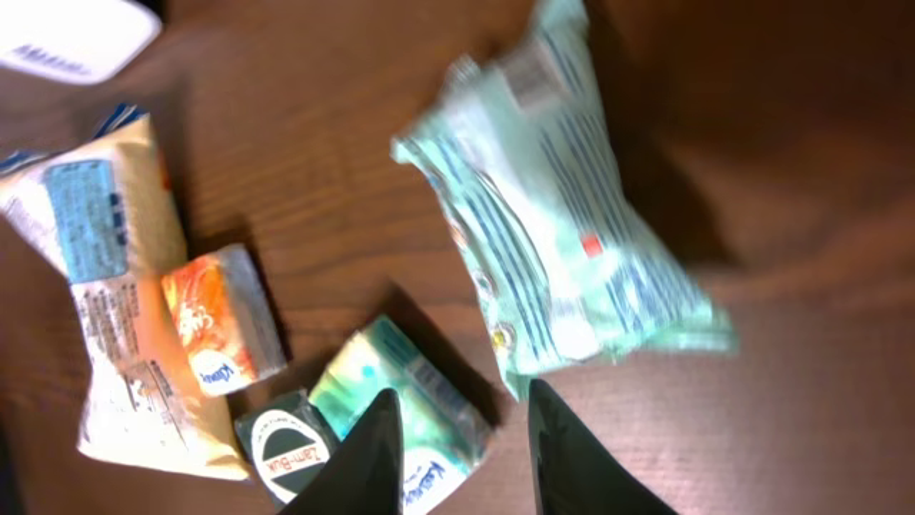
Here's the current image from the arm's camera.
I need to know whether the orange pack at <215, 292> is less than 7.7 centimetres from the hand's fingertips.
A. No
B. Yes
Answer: A
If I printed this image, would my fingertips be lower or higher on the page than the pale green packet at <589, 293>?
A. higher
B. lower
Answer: B
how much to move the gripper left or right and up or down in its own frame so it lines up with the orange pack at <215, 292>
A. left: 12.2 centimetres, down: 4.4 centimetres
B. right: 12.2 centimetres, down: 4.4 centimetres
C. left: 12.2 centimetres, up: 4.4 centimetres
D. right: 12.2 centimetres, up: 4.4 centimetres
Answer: A
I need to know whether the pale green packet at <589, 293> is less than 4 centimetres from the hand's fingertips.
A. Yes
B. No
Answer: B
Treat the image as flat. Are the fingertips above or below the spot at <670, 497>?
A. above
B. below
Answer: A
